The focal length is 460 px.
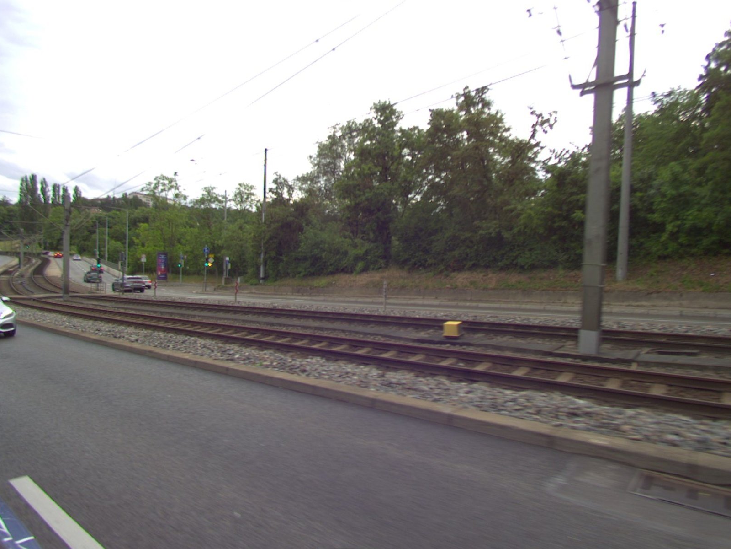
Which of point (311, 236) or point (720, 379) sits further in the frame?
point (311, 236)

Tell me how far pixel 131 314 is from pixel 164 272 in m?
45.8

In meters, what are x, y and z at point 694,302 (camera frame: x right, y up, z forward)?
(12.26, -1.02, 17.50)

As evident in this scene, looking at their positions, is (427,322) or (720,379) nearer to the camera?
(720,379)

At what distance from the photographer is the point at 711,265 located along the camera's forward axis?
60.6 ft

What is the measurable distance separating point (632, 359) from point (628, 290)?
13.3m

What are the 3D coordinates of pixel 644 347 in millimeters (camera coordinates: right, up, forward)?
(5165, -1316, 8645)

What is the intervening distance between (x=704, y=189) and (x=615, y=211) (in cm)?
454

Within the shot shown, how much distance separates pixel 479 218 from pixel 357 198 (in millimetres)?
8183

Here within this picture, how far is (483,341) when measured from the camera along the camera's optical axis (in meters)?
9.65

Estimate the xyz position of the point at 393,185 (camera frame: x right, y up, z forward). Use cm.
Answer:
(207, 650, 3442)

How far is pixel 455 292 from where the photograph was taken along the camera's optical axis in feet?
80.2

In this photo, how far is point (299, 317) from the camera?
15.0 meters

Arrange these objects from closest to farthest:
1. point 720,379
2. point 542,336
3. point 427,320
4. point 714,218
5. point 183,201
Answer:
point 720,379
point 542,336
point 427,320
point 714,218
point 183,201

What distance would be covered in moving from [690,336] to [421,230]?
18.9 meters

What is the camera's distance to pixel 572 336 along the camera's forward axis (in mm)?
10775

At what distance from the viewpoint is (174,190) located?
68588 millimetres

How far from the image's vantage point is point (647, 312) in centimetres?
1709

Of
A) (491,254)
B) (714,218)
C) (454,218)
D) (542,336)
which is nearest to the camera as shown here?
(542,336)

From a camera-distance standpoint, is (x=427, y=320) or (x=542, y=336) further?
(x=427, y=320)

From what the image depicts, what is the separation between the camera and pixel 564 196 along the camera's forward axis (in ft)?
70.3

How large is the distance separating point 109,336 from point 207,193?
186 ft

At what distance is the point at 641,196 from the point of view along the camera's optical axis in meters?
21.4
